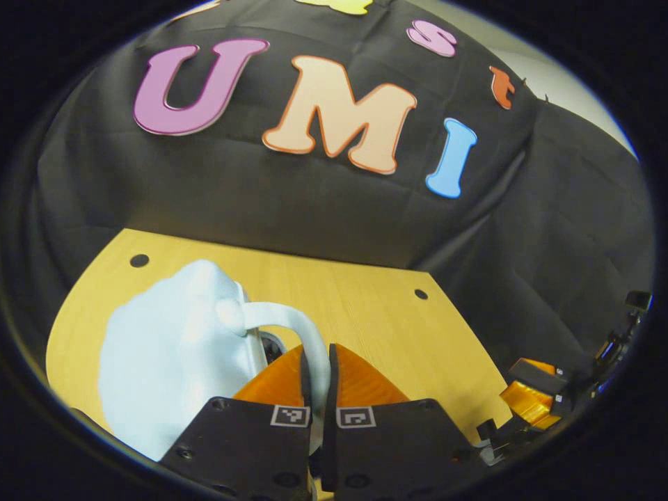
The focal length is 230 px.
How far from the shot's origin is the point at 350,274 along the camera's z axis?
2.303 feet

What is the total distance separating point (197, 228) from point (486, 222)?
1059 millimetres

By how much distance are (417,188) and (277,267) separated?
49.3 cm

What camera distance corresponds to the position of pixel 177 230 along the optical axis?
529 millimetres

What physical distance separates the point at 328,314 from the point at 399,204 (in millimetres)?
420

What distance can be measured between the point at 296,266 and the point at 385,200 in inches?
13.56

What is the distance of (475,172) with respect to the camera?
0.621 meters

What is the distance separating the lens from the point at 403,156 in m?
0.547

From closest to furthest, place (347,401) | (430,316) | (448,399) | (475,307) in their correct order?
(347,401) → (448,399) → (430,316) → (475,307)

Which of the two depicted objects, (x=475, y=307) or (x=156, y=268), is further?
(x=475, y=307)

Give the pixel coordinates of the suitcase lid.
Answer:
(172, 348)

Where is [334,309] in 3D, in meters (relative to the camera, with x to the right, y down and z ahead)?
(0.002, 0.170, 0.541)

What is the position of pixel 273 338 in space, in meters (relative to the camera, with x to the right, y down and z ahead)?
(-0.100, 0.167, 0.335)

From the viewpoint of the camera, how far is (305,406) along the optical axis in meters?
0.070

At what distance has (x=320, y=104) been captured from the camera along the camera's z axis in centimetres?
39.2

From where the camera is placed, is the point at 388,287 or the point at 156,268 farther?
the point at 388,287

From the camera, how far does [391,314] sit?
592mm

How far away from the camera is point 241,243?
623 millimetres
